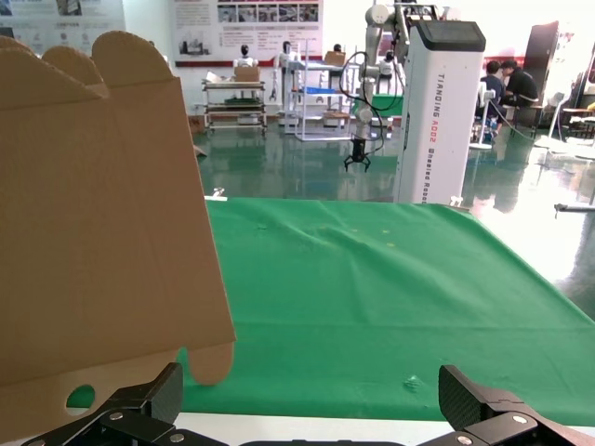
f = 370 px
[INFO] distance camera to pixel (53,205): 24.2 centimeters
[INFO] closer one (pixel (575,390), pixel (38,106)): pixel (38,106)
[INFO] depth order pixel (491,203) vs pixel (426,112) - farther: pixel (491,203)
[INFO] distance camera to pixel (264,83): 527.3 centimeters
